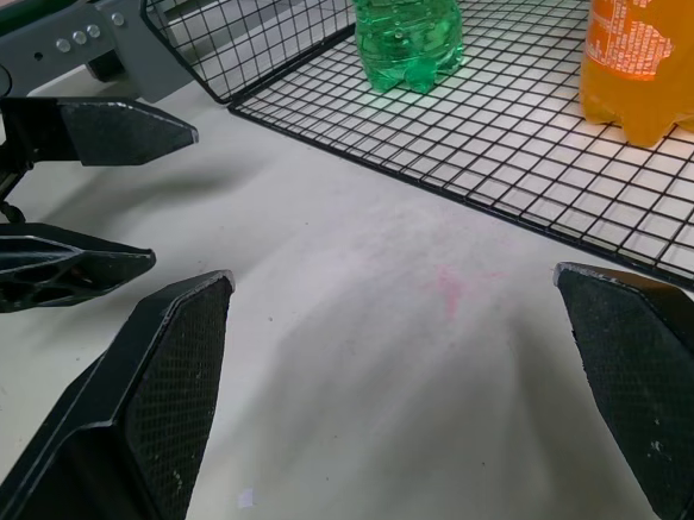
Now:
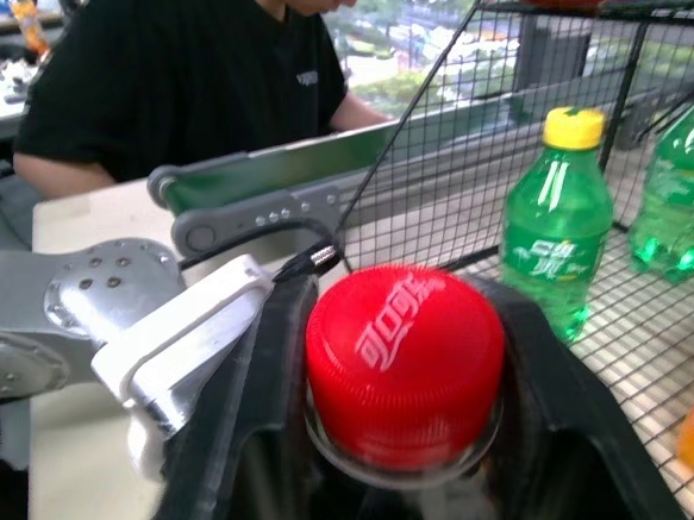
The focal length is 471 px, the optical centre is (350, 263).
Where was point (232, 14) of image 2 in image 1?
out of view
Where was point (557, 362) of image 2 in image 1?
on the gripper
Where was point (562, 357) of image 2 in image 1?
on the gripper
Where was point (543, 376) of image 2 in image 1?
on the gripper
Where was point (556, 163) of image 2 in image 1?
out of view
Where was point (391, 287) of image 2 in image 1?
moved
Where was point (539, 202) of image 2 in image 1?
out of view
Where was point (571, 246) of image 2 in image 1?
out of view
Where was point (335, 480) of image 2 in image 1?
moved
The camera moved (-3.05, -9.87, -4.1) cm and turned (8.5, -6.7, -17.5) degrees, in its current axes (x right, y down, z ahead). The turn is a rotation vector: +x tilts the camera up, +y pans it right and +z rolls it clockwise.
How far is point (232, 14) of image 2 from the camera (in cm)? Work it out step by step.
Match in image 1: out of view, so can't triangulate
Depth: about 66.7 cm
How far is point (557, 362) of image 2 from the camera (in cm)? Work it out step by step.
Match in image 1: it moves with the camera, so can't triangulate
Depth: about 6.5 cm
